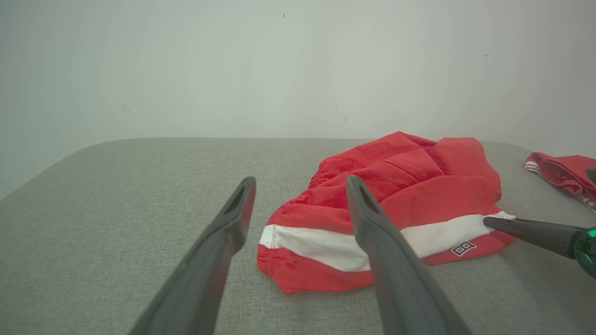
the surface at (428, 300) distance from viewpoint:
5.7 cm
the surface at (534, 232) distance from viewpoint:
20.2 cm
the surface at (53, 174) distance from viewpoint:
34.9 cm
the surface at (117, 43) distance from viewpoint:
51.0 cm
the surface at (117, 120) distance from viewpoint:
59.9 cm
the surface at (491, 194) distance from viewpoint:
29.1 cm
